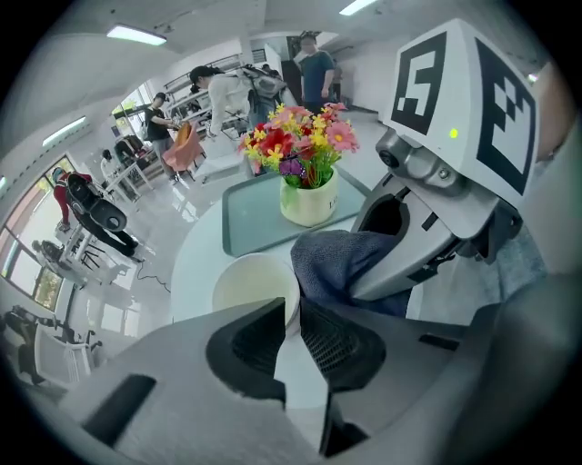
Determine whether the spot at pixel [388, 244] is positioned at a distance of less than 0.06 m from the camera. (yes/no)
no
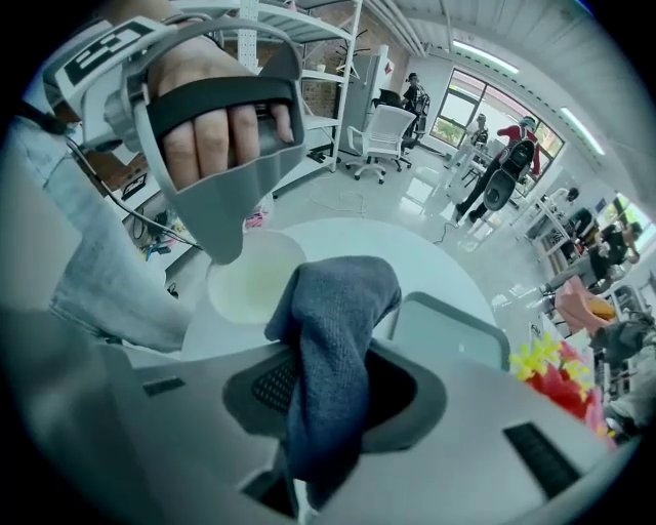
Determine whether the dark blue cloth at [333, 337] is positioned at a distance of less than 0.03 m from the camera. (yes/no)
no
